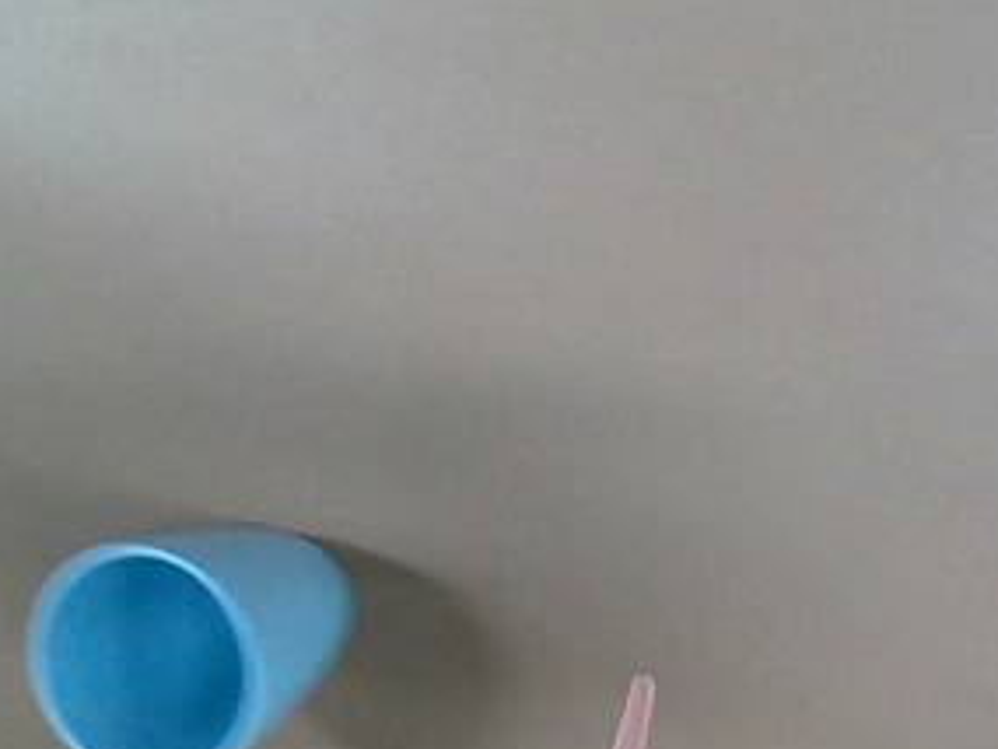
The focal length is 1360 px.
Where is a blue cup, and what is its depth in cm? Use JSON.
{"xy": [173, 642], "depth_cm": 49.9}
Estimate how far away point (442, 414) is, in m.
0.51
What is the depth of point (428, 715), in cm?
52.4
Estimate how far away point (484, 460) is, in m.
0.51
